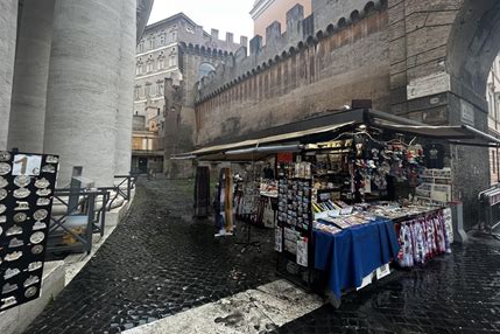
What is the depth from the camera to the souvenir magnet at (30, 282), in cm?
231.9
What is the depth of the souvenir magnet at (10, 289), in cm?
217.0
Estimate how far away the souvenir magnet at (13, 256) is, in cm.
222.5
